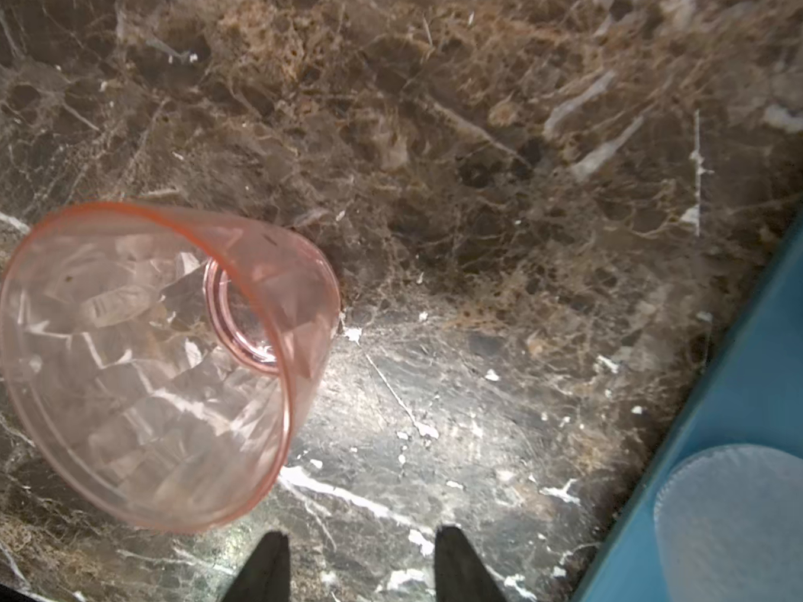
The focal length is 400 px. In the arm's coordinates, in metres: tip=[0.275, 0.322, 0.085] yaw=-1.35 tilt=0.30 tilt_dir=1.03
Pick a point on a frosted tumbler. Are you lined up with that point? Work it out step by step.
Frosted tumbler: at (779, 562)
Where the gripper would land: (402, 409)
Error right in the image ≈ 0.096 m
Error up in the image ≈ -0.001 m
Image right, in the arm's axes = (cos(yaw), sin(yaw)) = (cos(-1.35), sin(-1.35)) = (0.219, -0.976)
Image up, in the arm's axes = (-sin(yaw), cos(yaw)) = (0.976, 0.219)
Move = error right · image right + error up · image up = 0.096 · (0.219, -0.976) + (-0.001) · (0.976, 0.219) = (0.020, -0.094) m
Goal = tip + move = (0.275, 0.322) + (0.020, -0.094) = (0.295, 0.228) m
Distance to move = √(0.020² + (-0.094)²) = 0.096 m
Lined up (within 0.02 m)? 0.096 ≥ 0.02, so no
